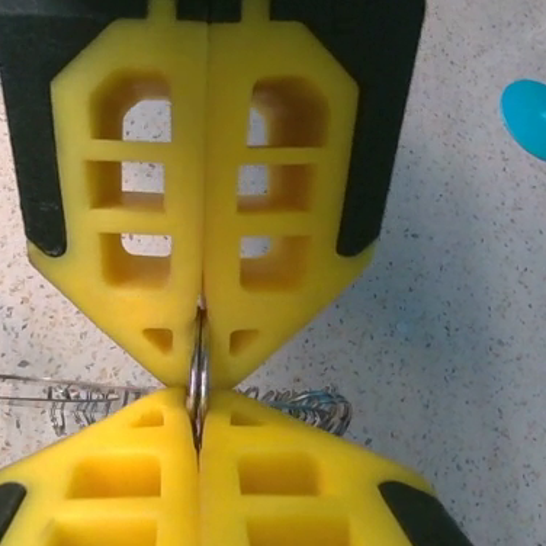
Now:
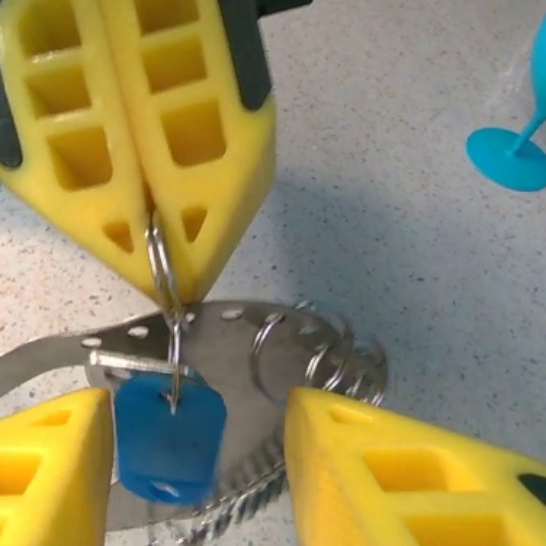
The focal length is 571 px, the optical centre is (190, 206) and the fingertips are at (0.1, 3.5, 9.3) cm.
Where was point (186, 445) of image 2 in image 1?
out of view
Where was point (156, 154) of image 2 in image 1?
[223, 272]
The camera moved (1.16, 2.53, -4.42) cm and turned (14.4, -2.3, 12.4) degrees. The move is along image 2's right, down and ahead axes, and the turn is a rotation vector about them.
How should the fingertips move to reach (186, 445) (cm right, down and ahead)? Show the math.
In image 1: out of view, so can't triangulate
Depth by eye ≈ 10.3 cm
Right of the camera = (x − centre x) × depth ÷ focal length = (186 − 190) × 10.3 ÷ 571 = -0.1 cm
Down from the camera = (y − centre y) × depth ÷ focal length = (445 − 206) × 10.3 ÷ 571 = 4.3 cm
Offset = (right, down, depth) − fingertips = (-0.1, 4.3, 10.3) − (0.1, 3.5, 9.3) = (-0.2, 0.8, 1.0) cm
Between the fingers? maybe
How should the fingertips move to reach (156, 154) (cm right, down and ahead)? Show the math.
In image 1: (223, 272)
Lens distortion: small
Corrected for the turn = (223, 272) rotated by (-14.4, 2.3, -12.4) degrees = (279, 412)
Disparity in y = 412 − 154 = 258 px
Pixels from centre = 412 − 206 = 206 px
Depth = (focal length × move down − pixels from centre × move ahead) ÷ disparity = (571 × 2.53 − 206 × (-4.42)) ÷ 258 = (1444.63 − (-910.52)) ÷ 258 = 2355.15 ÷ 258 = 9.1 cm
Right of the camera = (x − centre x) × depth ÷ focal length = (156 − 190) × 9.1 ÷ 571 = -0.5 cm
Down from the camera = (y − centre y) × depth ÷ focal length = (154 − 206) × 9.1 ÷ 571 = -0.8 cm
Offset = (right, down, depth) − fingertips = (-0.5, -0.8, 9.1) − (0.1, 3.5, 9.3) = (-0.6, -4.3, -0.2) cm
Between the fingers? no
